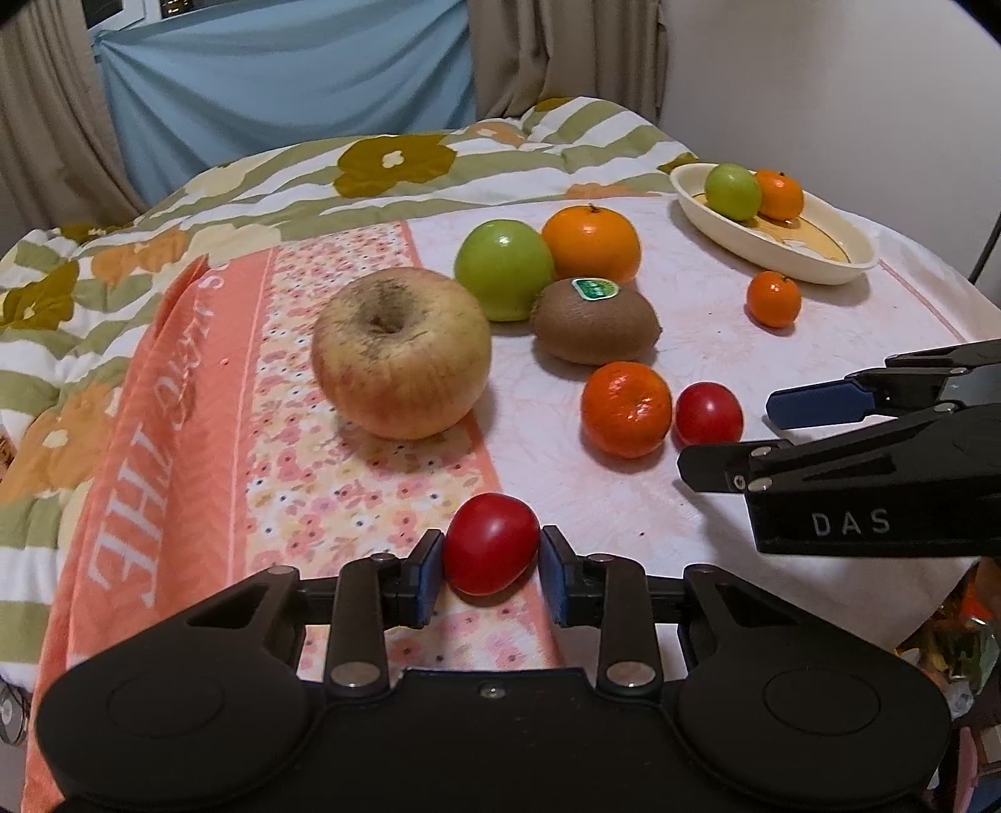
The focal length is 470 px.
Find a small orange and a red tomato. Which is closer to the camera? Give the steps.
Small orange: at (624, 402), depth ≈ 17.4 cm
Red tomato: at (492, 540), depth ≈ 13.8 cm
Depths: 13.8 < 17.4
Closer to the camera: red tomato
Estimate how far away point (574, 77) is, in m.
1.05
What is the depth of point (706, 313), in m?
0.26
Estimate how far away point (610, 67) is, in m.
1.11
